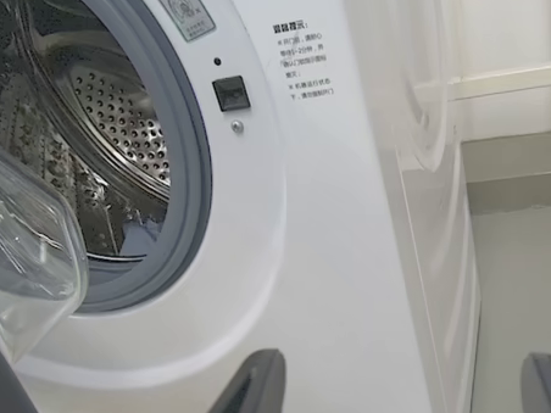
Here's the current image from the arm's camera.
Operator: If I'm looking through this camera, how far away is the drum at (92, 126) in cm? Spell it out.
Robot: seventy-nine centimetres
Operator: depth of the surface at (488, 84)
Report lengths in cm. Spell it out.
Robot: one hundred seven centimetres
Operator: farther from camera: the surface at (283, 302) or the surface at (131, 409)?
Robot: the surface at (131, 409)
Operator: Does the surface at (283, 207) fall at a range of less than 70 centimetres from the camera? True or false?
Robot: true
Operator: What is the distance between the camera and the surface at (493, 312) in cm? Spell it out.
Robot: eighty-three centimetres
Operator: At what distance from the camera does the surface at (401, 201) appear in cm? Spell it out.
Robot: forty-two centimetres
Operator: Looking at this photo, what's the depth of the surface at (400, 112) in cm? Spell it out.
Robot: forty-five centimetres
